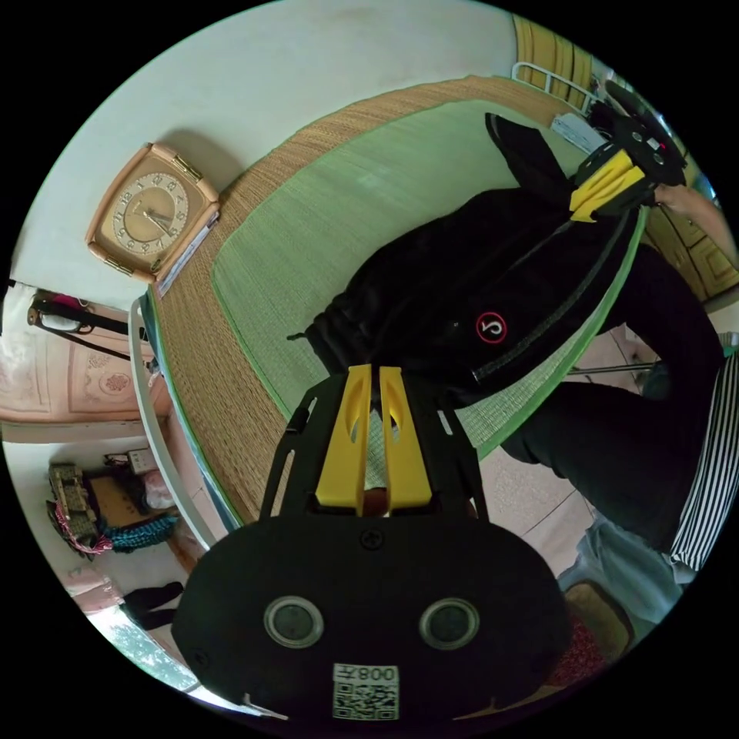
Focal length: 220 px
**How far into the scene is the spot at x=235, y=484, counting from the camera? [millimeters] A rough figure will do.**
409

**Say the depth of the spot at x=386, y=219. [millimeters] A rough figure will do.**
372

**Tell me if the spot at x=528, y=429 is nearer to the camera than 200 mm. Reply YES or NO.**
NO

**Depth reading at the spot at x=323, y=348? [millimeters] A rough figure will do.**
358

